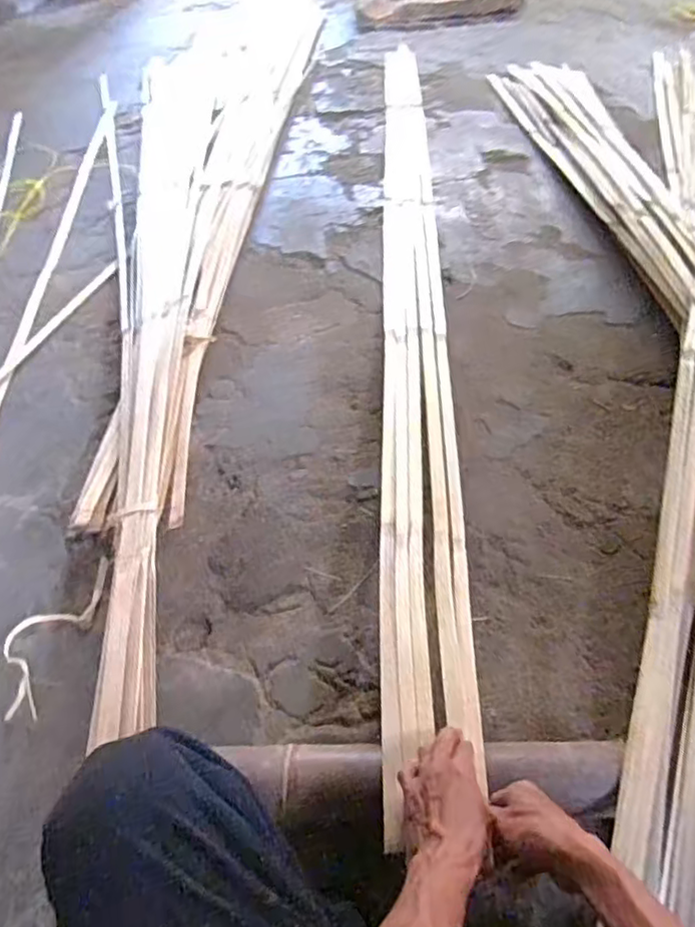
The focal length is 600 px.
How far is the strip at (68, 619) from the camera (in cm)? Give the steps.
Edges: (101, 556), (7, 722)
Physical size ≈ 24.0 cm
Size in pixels = √((101 − 7)² + (722 − 556)²) = 191 px
Distance = focal length × physical size / size in pixels = 600 × 24.0 / 191 = 75.4 cm
